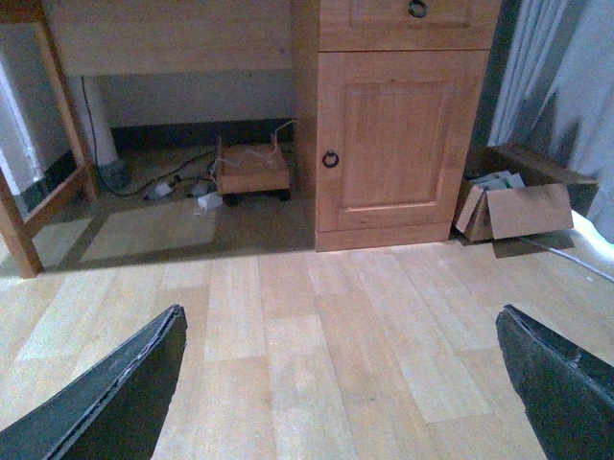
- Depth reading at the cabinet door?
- 96.4 centimeters
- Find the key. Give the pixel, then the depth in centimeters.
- Not in this picture
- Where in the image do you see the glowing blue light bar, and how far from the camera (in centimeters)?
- No glowing blue light bar visible
